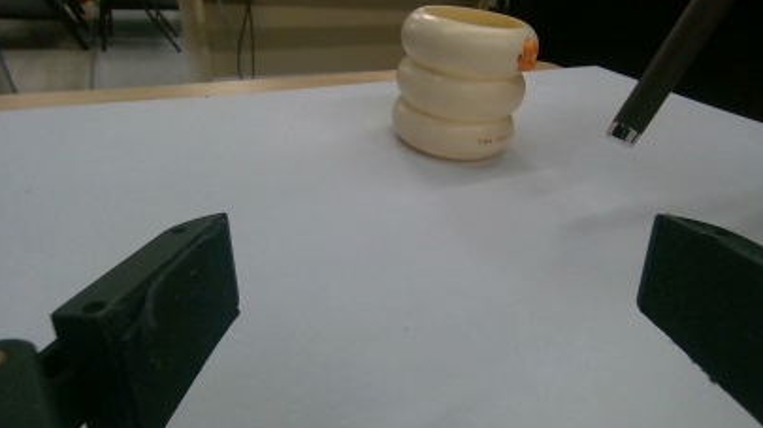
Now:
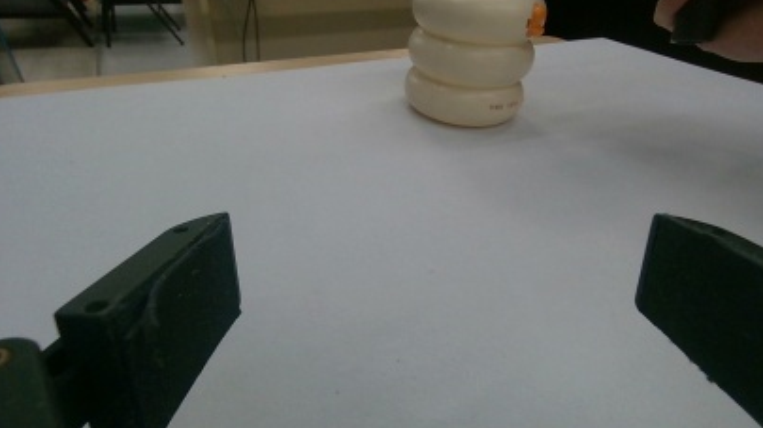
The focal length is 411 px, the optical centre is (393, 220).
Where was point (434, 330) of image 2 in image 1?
[405, 401]
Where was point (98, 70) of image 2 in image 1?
[92, 75]
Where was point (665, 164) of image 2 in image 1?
[657, 207]
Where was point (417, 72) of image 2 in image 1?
[404, 102]
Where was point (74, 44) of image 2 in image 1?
[69, 46]
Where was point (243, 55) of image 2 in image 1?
[238, 68]
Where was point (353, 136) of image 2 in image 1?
[335, 168]
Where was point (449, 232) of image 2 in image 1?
[428, 282]
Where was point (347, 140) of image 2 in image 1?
[329, 172]
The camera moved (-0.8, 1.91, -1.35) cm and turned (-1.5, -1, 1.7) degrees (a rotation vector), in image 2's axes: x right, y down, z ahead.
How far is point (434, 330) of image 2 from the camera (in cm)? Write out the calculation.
In image 1: (405, 401)
Lens distortion: small
Corrected for the turn = (405, 401) rotated by (1.5, 1, -1.7) degrees = (417, 388)
Parallax in y = 388 - 330 = 58 px
Pixels from centre = 388 - 220 = 168 px
Depth = (focal length · move down - pixels from centre · move ahead) / parallax = (411 · 1.91 - 168 · (-1.35)) / 58 = (785.01 - (-226.8)) / 58 = 1011.81 / 58 = 17.4 cm
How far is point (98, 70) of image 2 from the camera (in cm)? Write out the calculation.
In image 1: (92, 75)
Lens distortion: small
Corrected for the turn = (92, 75) rotated by (1.5, 1, -1.7) degrees = (96, 74)
Parallax in y = 74 - 70 = 4 px, too small to triangulate
Depth by eye ≈ 231.4 cm
